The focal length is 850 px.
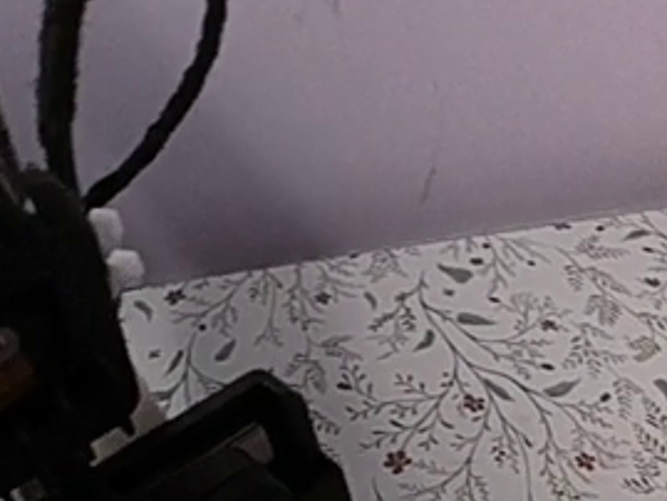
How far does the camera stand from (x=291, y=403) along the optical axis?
0.568 feet

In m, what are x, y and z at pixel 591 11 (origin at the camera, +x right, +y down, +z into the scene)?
(0.232, -0.217, 0.719)

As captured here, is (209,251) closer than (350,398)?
No

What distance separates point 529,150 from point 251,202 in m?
0.266

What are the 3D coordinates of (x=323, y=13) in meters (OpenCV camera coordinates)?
(-0.007, -0.194, 0.675)

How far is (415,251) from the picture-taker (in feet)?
2.410

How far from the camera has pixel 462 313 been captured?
2.173ft

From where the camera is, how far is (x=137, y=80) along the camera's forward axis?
66.8cm

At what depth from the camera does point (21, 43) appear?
63.1cm

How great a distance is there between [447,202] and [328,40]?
0.205m

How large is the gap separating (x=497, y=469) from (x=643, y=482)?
99 millimetres

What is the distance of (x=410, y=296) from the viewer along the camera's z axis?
68.3 cm

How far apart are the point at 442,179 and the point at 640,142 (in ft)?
0.698

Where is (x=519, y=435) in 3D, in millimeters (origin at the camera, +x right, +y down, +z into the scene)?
(127, 125, 558)

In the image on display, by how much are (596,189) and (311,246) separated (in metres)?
0.296

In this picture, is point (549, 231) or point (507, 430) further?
point (549, 231)

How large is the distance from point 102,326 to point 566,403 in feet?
1.696

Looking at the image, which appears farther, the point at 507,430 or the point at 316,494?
the point at 507,430

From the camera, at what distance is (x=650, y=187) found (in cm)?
84.6

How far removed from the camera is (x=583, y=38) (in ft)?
2.405

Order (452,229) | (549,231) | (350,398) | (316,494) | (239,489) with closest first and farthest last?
(239,489) → (316,494) → (350,398) → (549,231) → (452,229)

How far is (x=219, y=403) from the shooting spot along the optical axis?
170mm

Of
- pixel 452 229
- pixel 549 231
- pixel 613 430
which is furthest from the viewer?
pixel 452 229
